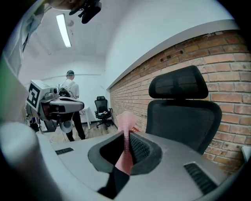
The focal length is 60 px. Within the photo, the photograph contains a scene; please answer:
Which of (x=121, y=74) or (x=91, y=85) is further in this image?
(x=91, y=85)

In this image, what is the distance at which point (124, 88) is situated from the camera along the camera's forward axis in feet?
3.956

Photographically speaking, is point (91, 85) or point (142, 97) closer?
point (142, 97)

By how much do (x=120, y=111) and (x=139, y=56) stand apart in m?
1.261

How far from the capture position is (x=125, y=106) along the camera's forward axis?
1251mm

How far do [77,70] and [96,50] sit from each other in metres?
1.246

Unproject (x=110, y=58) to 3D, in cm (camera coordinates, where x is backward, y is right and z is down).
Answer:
(-157.5, -47.4, -132.3)

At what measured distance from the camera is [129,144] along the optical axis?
9.5cm

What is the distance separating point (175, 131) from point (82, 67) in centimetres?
336.0

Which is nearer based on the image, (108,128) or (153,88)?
(153,88)

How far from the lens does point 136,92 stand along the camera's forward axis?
34.23 inches

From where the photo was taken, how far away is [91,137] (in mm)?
1438

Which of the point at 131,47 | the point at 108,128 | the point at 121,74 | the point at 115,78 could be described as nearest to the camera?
the point at 131,47

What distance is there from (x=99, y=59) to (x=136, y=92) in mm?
2829

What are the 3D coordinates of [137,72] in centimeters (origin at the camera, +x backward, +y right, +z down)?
(-81.9, 16.1, -43.6)

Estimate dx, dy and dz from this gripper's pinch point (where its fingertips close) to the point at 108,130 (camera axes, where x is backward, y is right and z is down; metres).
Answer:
(-1.761, -0.583, 0.937)

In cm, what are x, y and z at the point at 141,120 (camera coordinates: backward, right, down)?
(-81.4, 21.2, 27.5)

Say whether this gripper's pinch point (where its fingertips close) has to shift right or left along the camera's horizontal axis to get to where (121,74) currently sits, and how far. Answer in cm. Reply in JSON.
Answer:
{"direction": "left", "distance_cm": 7.9}

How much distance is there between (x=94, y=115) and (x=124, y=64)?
243.7 centimetres

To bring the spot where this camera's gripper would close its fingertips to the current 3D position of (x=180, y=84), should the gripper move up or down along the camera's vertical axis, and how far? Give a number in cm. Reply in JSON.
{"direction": "up", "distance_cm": 14.3}

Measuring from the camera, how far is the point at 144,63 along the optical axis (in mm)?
670

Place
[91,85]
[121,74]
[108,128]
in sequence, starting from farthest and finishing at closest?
[91,85]
[108,128]
[121,74]

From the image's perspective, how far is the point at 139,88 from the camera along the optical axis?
801 mm

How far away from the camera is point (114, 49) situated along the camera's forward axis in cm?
123.9

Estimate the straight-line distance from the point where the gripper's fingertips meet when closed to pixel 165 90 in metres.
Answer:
0.385

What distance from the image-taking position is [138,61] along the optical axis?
60.2cm

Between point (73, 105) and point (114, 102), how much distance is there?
1843mm
